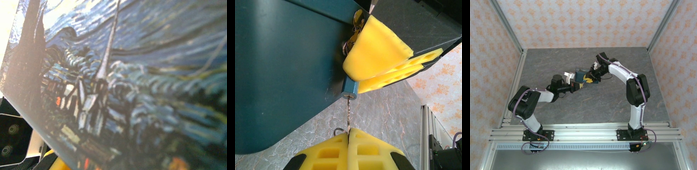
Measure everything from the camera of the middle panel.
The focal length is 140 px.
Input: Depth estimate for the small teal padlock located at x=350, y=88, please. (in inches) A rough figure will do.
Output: Depth: 3 in.
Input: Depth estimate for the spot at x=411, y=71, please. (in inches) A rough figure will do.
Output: Depth: 4 in.
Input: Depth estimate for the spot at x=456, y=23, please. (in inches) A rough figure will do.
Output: Depth: 4 in.
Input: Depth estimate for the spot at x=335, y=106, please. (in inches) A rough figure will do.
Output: Depth: 10 in.
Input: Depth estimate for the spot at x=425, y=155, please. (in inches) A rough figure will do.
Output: Depth: 16 in.
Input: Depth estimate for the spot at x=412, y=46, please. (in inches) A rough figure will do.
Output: Depth: 3 in.
